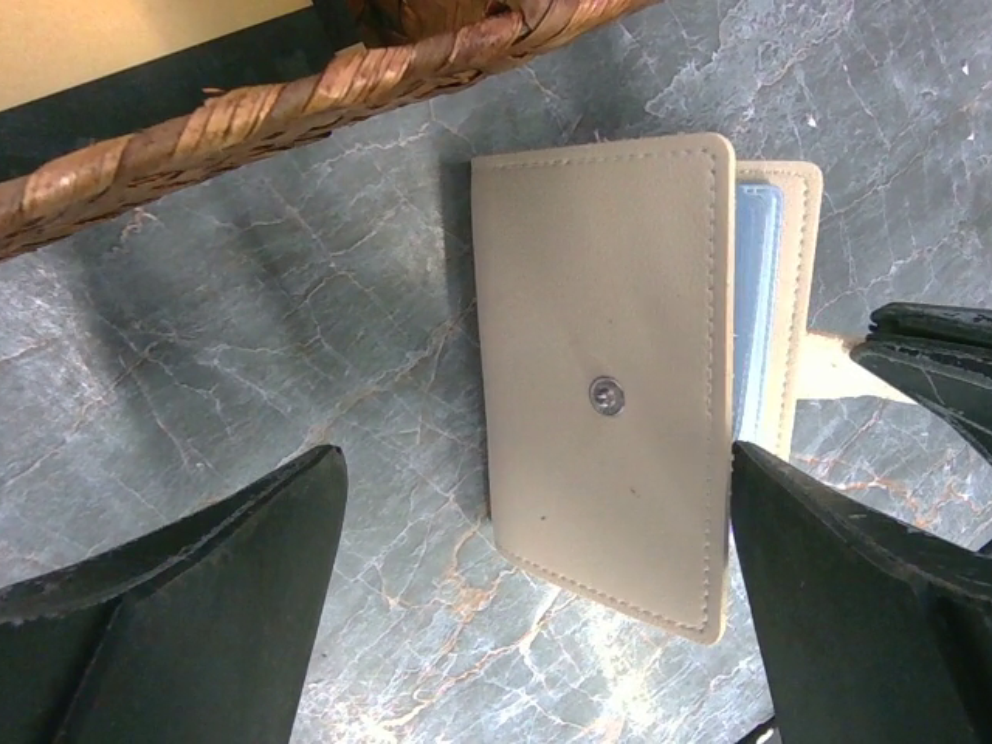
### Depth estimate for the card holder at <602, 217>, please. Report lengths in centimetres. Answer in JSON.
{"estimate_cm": 14.0}

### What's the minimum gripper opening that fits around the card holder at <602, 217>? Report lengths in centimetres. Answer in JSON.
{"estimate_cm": 7.8}

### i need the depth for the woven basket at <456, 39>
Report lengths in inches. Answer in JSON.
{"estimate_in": 3.3}

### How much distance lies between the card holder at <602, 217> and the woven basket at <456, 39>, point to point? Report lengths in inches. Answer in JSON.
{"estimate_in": 2.4}

